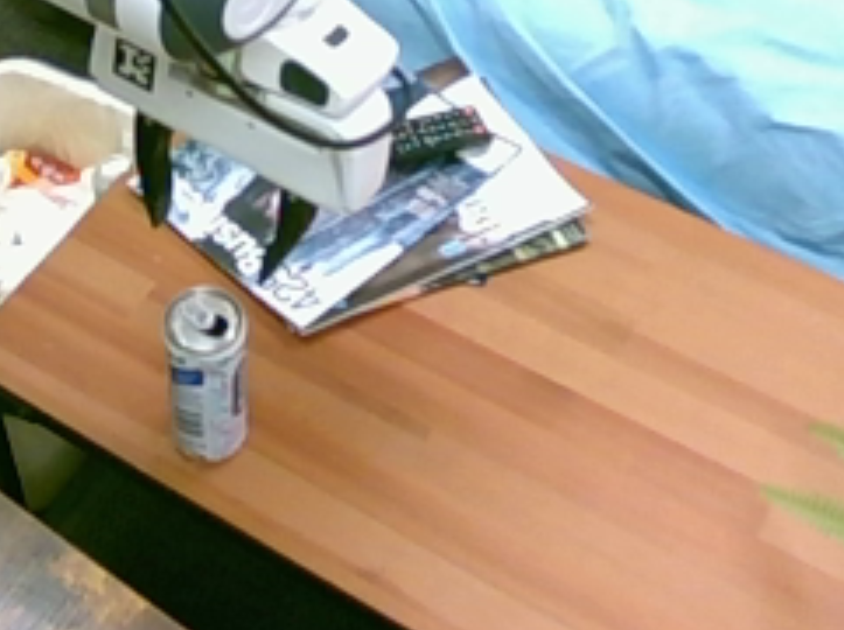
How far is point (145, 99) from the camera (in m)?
0.868
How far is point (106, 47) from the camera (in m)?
0.865
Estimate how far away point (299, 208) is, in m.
0.846
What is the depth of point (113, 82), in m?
0.878
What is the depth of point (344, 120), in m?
0.772
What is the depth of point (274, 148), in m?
0.822
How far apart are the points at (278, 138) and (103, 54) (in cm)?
13.3
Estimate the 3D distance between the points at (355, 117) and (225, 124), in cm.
9.5
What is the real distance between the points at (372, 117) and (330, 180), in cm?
4.8
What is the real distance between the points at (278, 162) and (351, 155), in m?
0.060
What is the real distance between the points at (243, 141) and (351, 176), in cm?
7.8
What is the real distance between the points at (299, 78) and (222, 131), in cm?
9.4
